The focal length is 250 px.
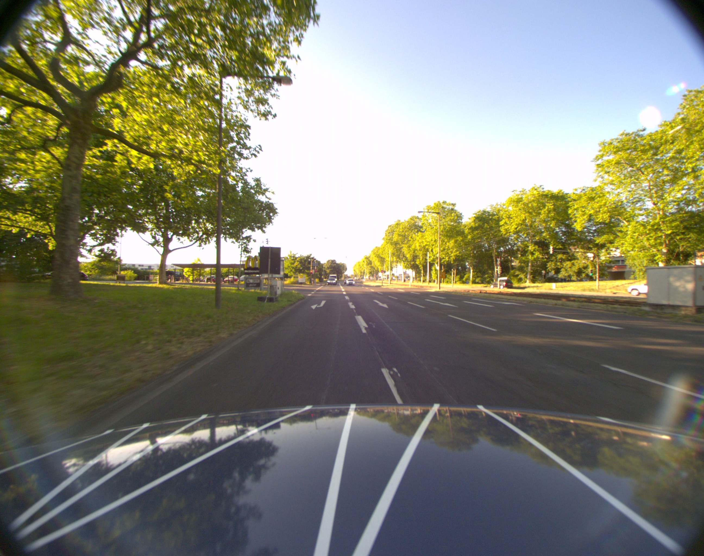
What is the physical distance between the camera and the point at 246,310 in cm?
1144

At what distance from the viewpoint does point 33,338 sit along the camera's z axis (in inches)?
191

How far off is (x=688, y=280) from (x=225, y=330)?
52.2ft

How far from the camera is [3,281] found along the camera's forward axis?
2004cm

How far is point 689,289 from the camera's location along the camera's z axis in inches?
347

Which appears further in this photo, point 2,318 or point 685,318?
point 685,318

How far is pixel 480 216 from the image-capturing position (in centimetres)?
5545

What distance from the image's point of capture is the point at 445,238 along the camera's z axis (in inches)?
2092

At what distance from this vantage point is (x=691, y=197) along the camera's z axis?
88.4ft

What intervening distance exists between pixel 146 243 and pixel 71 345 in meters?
26.4

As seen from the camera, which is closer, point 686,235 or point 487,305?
point 487,305

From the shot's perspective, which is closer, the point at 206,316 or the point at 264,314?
the point at 206,316

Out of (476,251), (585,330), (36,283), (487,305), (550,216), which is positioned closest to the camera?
(585,330)

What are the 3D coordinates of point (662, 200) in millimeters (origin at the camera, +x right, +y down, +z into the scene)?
(35100, -9063, 28039)

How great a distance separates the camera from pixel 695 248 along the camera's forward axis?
32176 millimetres

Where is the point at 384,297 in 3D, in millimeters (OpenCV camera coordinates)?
(2812, 1536, 22319)

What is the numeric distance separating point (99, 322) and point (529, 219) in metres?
61.8

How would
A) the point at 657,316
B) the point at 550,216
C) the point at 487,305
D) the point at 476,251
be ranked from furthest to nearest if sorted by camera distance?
the point at 476,251 > the point at 550,216 > the point at 487,305 > the point at 657,316

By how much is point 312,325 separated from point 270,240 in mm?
24874

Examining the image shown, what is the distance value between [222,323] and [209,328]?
0.86m

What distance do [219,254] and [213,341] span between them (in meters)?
5.06

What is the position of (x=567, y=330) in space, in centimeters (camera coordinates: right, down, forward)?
(701, 162, 810)

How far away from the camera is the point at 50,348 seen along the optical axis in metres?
4.55
